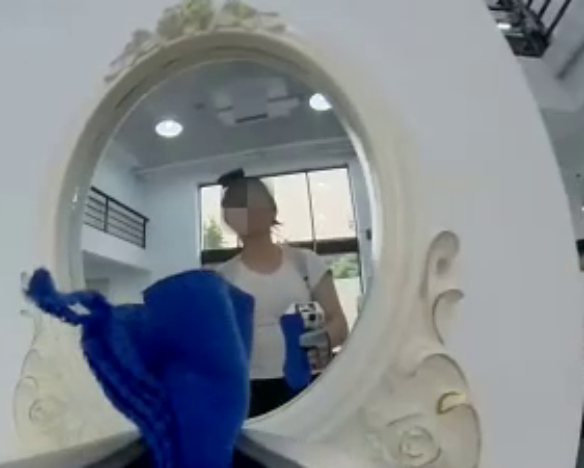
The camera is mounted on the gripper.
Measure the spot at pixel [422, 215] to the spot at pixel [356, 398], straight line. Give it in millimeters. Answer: 211
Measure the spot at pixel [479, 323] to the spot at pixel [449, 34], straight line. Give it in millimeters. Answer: 417
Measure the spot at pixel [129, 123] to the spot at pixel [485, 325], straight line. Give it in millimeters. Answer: 592
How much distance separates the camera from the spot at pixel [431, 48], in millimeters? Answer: 443
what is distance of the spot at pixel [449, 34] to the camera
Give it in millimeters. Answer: 456
